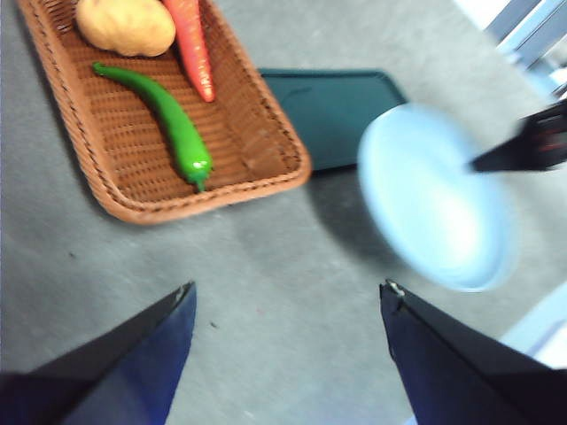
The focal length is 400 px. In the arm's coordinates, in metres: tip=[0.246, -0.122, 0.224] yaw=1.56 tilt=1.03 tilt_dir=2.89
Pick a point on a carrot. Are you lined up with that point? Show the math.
Carrot: pixel (190, 45)
Spot straight below the gripper: (180, 411)
Error right in the image ~ -0.053 m (measured parallel to the ground, though from here the point appears right of the landing spot)
Error up in the image ~ 0.339 m
Image right, in the arm's axes = (cos(yaw), sin(yaw)) = (cos(1.56), sin(1.56)) = (0.011, 1.000)
Image up, in the arm's axes = (-sin(yaw), cos(yaw)) = (-1.000, 0.011)
Move = error right * image right + error up * image up = -0.053 * (0.011, 1.000) + 0.339 * (-1.000, 0.011) = (-0.340, -0.049) m
Goal = tip + move = (0.246, -0.122) + (-0.340, -0.049) = (-0.094, -0.171) m
Distance to move = sqrt((-0.340)**2 + (-0.049)**2) = 0.344 m
Lined up (within 0.02 m)? 0.344 >= 0.02, so no
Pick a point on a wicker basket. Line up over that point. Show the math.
Wicker basket: pixel (267, 159)
Spot straight below the gripper: (180, 411)
Error right in the image ~ 0.044 m
Error up in the image ~ 0.227 m
Image right, in the arm's axes = (cos(yaw), sin(yaw)) = (cos(1.56), sin(1.56)) = (0.011, 1.000)
Image up, in the arm's axes = (-sin(yaw), cos(yaw)) = (-1.000, 0.011)
Move = error right * image right + error up * image up = 0.044 * (0.011, 1.000) + 0.227 * (-1.000, 0.011) = (-0.227, 0.046) m
Goal = tip + move = (0.246, -0.122) + (-0.227, 0.046) = (0.019, -0.076) m
Distance to move = sqrt((-0.227)**2 + 0.046**2) = 0.232 m
Lined up before the move (within 0.02 m)? 0.232 >= 0.02, so no
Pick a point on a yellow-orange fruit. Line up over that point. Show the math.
Yellow-orange fruit: pixel (125, 25)
Spot straight below the gripper: (180, 411)
Error right in the image ~ -0.114 m
Error up in the image ~ 0.319 m
Image right, in the arm's axes = (cos(yaw), sin(yaw)) = (cos(1.56), sin(1.56)) = (0.011, 1.000)
Image up, in the arm's axes = (-sin(yaw), cos(yaw)) = (-1.000, 0.011)
Move = error right * image right + error up * image up = -0.114 * (0.011, 1.000) + 0.319 * (-1.000, 0.011) = (-0.320, -0.110) m
Goal = tip + move = (0.246, -0.122) + (-0.320, -0.110) = (-0.074, -0.232) m
Distance to move = sqrt((-0.320)**2 + (-0.110)**2) = 0.338 m
Lined up before the move (within 0.02 m)? 0.338 >= 0.02, so no
